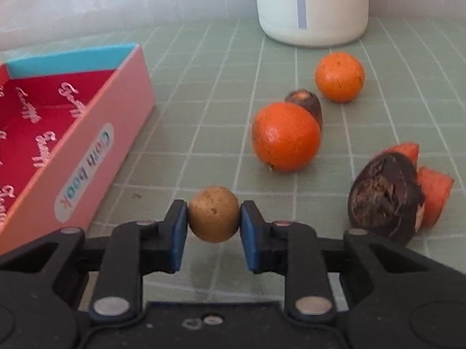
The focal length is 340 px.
**Question:** Width across the small orange fruit seen at 286,135, please.
[A] 9.5cm
[B] 6.3cm
[C] 4.2cm
**Answer:** C

**Question:** If I'm looking through this camera, how far away is the small orange fruit seen at 286,135?
[A] 9.7cm
[B] 5.0cm
[C] 18.8cm
[D] 2.5cm
**Answer:** C

**Question:** Could you estimate how far the dark brown fruit seen at 386,199 is from the camera?
[A] 43.4cm
[B] 13.6cm
[C] 29.5cm
[D] 20.0cm
**Answer:** B

